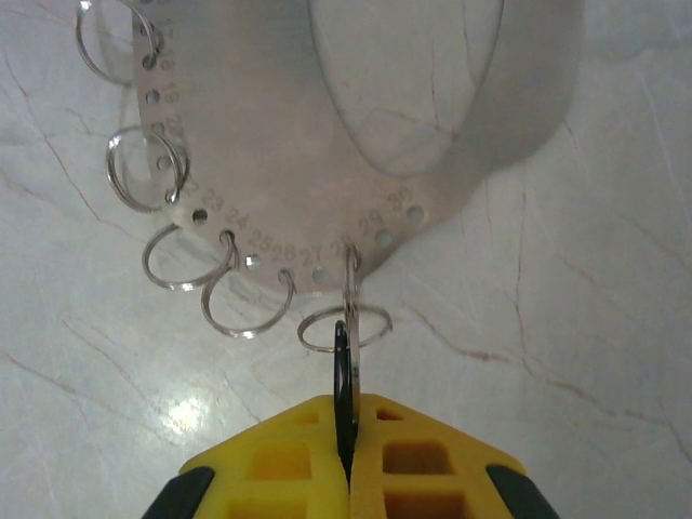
the metal crescent plate at column 434, row 97 depth estimate (cm):
10.9
the key at column 343, row 373 range from camera (cm):
7.3
camera-to-spot at column 555, row 481 distance (cm):
10.3
the spot at column 159, row 155 z distance from camera (cm):
11.9
depth of the spot at column 494, row 440 (cm):
10.5
range to the spot at column 423, row 403 (cm):
10.8
proximity winner the spot at column 233, row 185 vs the spot at column 265, row 465:
spot at column 265, row 465
range to the spot at column 587, row 380 (cm):
10.3
